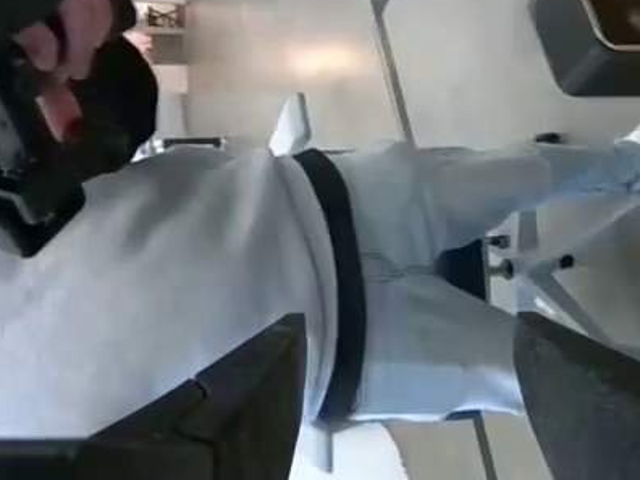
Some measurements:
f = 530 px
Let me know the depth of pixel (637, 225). 108.0 centimetres, roughly.
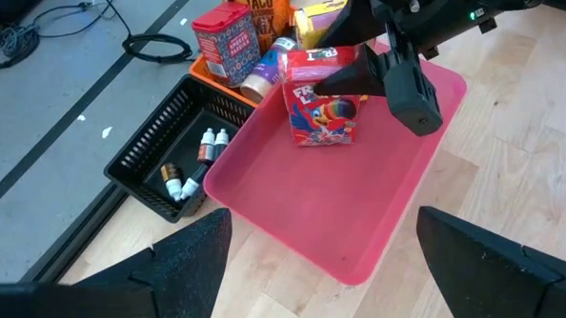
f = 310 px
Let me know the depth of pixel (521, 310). 6.1 centimetres, roughly.
